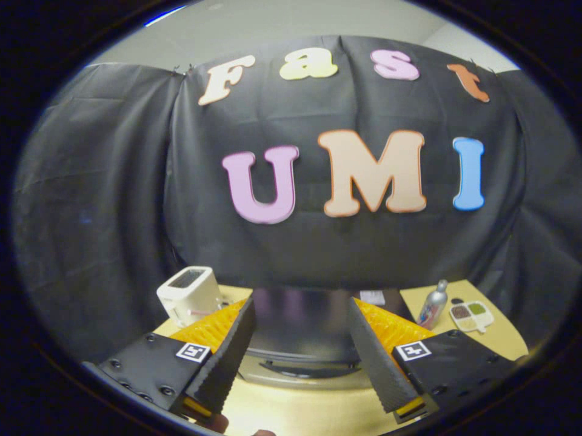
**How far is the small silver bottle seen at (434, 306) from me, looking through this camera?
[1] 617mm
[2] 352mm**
2

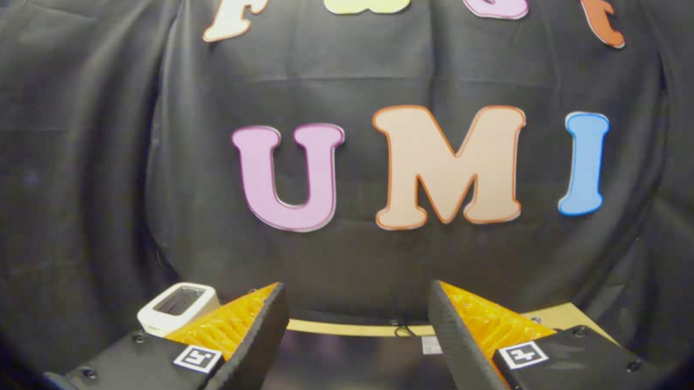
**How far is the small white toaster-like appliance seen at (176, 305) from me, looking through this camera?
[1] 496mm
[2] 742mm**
1

